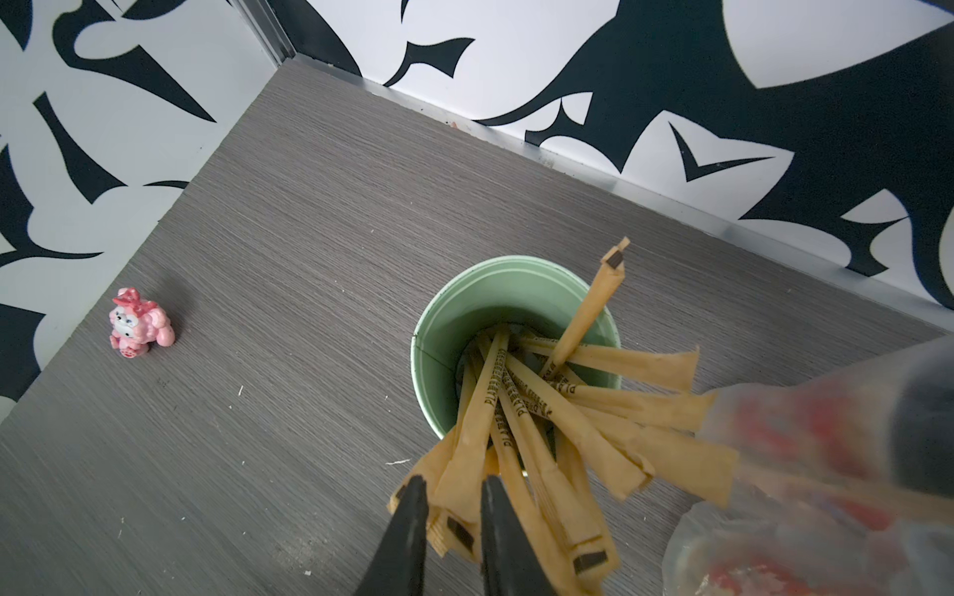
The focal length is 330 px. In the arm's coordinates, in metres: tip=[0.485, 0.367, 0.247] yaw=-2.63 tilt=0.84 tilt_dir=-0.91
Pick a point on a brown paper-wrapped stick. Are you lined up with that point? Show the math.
Brown paper-wrapped stick: at (611, 274)
Where the gripper would land if lowered straight down: (500, 455)
Error right in the picture ≈ 0.059 m
Error up in the picture ≈ 0.074 m
Picture right, in the arm's axes = (cos(yaw), sin(yaw)) = (cos(-2.63), sin(-2.63)) = (-0.872, -0.490)
Picture up, in the arm's axes = (-sin(yaw), cos(yaw)) = (0.490, -0.872)
Move = error right * picture right + error up * picture up = 0.059 * (-0.872, -0.490) + 0.074 * (0.490, -0.872) = (-0.015, -0.093) m
Goal = tip + move = (0.485, 0.367) + (-0.015, -0.093) = (0.470, 0.274) m
Distance to move = sqrt((-0.015)^2 + (-0.093)^2) = 0.094 m
Lined up (within 0.02 m)? 0.094 >= 0.02, so no
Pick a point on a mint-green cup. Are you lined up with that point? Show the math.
Mint-green cup: at (515, 288)
Where the gripper would land if lowered straight down: (500, 455)
Error right in the picture ≈ 0.018 m
Error up in the picture ≈ 0.096 m
Picture right, in the arm's axes = (cos(yaw), sin(yaw)) = (cos(-2.63), sin(-2.63)) = (-0.872, -0.490)
Picture up, in the arm's axes = (-sin(yaw), cos(yaw)) = (0.490, -0.872)
Move = error right * picture right + error up * picture up = 0.018 * (-0.872, -0.490) + 0.096 * (0.490, -0.872) = (0.031, -0.093) m
Goal = tip + move = (0.485, 0.367) + (0.031, -0.093) = (0.516, 0.274) m
Distance to move = sqrt(0.031^2 + (-0.093)^2) = 0.098 m
Lined up (within 0.02 m)? 0.098 >= 0.02, so no
